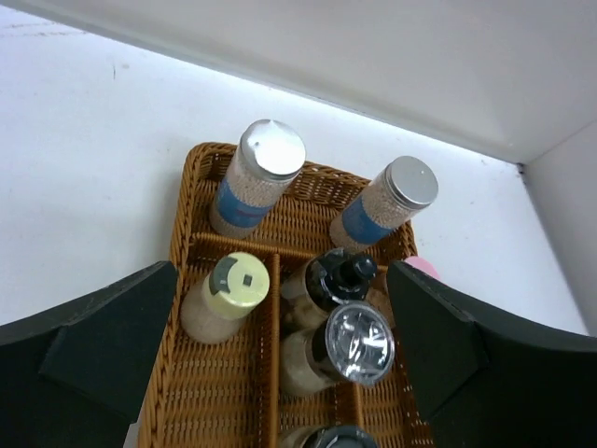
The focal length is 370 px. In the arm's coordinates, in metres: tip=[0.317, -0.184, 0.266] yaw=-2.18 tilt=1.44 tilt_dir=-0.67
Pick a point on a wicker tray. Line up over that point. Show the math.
Wicker tray: at (212, 396)
Going straight down, the gripper lands at: (181, 371)
Offset right in the picture: about 0.032 m
Offset up in the picture: about -0.019 m
Picture right, in the arm's axes = (cos(yaw), sin(yaw)) = (cos(-2.18), sin(-2.18)) = (-0.572, -0.820)
Picture up, in the arm's axes = (-sin(yaw), cos(yaw)) = (0.820, -0.572)
Move = offset right * picture right + offset up * picture up = 0.032 * (-0.572, -0.820) + (-0.019) * (0.820, -0.572) = (-0.034, -0.015) m
Goal = tip + move = (0.317, -0.184) + (-0.034, -0.015) = (0.283, -0.199) m
Distance to move = sqrt((-0.034)^2 + (-0.015)^2) = 0.037 m
Lined up already (within 0.02 m)? 0.037 >= 0.02, so no
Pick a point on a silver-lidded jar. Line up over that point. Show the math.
Silver-lidded jar: at (270, 154)
Going straight down, the gripper lands at: (181, 371)
Offset right in the picture: about 0.027 m
Offset up in the picture: about 0.152 m
Picture right, in the arm's axes = (cos(yaw), sin(yaw)) = (cos(-2.18), sin(-2.18)) = (-0.572, -0.820)
Picture up, in the arm's axes = (-sin(yaw), cos(yaw)) = (0.820, -0.572)
Move = offset right * picture right + offset up * picture up = 0.027 * (-0.572, -0.820) + 0.152 * (0.820, -0.572) = (0.109, -0.109) m
Goal = tip + move = (0.317, -0.184) + (0.109, -0.109) = (0.426, -0.293) m
Distance to move = sqrt(0.109^2 + (-0.109)^2) = 0.154 m
Lined up already (within 0.02 m)? 0.154 >= 0.02, so no
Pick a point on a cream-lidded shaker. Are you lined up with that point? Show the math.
Cream-lidded shaker: at (216, 307)
Going straight down, the gripper lands at: (181, 371)
Offset right in the picture: about 0.008 m
Offset up in the picture: about 0.035 m
Picture right, in the arm's axes = (cos(yaw), sin(yaw)) = (cos(-2.18), sin(-2.18)) = (-0.572, -0.820)
Picture up, in the arm's axes = (-sin(yaw), cos(yaw)) = (0.820, -0.572)
Move = offset right * picture right + offset up * picture up = 0.008 * (-0.572, -0.820) + 0.035 * (0.820, -0.572) = (0.024, -0.027) m
Goal = tip + move = (0.317, -0.184) + (0.024, -0.027) = (0.341, -0.211) m
Distance to move = sqrt(0.024^2 + (-0.027)^2) = 0.036 m
Lined up (within 0.02 m)? 0.036 >= 0.02, so no
